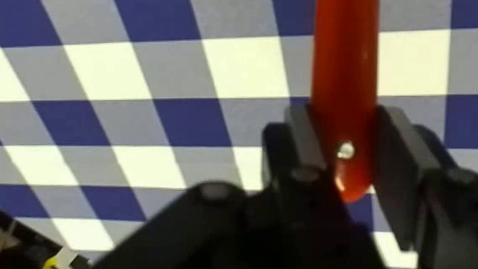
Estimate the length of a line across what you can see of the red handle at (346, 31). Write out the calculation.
Physical size ≈ 1.6 cm
Edges: (315, 31), (378, 32)
Apparent size = √((378 − 315)² + (32 − 31)²) = 63 px
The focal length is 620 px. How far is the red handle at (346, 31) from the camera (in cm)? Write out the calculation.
Depth = focal length × physical size / apparent size = 620 × 1.6 / 63 = 15.7 cm
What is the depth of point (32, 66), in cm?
36.8
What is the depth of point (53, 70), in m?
0.37
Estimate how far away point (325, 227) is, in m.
0.10
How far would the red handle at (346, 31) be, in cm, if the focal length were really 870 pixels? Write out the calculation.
Depth = focal length × physical size / apparent size = 870 × 1.6 / 63 = 22.1 cm
